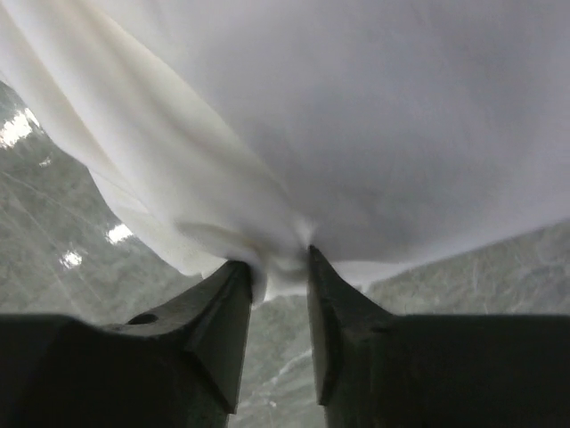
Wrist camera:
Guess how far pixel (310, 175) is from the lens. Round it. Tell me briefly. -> Somewhere near 14 cm.
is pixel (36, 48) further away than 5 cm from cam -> Yes.
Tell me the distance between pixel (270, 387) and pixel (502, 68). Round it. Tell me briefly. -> About 22 cm apart.
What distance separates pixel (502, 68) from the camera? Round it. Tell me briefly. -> I'd estimate 12 cm.
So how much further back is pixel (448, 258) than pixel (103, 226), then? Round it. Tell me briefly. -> My estimate is 3 cm.
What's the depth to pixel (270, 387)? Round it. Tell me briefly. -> The depth is 23 cm.
